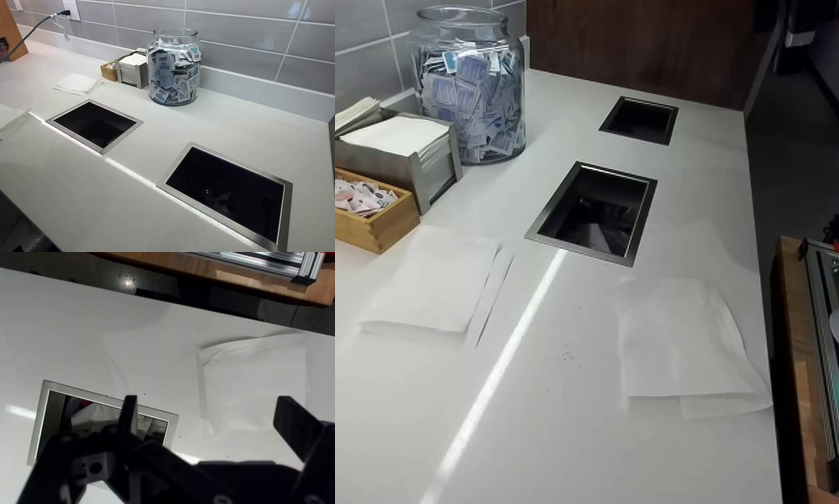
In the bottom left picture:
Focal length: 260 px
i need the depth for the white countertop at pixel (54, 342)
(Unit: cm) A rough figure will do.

52 cm

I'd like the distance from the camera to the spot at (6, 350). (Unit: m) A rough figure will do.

0.53 m

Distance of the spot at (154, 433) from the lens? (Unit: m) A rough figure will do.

0.51 m

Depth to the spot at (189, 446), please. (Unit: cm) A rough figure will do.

50 cm

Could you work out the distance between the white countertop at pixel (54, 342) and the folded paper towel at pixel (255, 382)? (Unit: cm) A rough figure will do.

40 cm

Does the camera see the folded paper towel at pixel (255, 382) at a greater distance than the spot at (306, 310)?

no

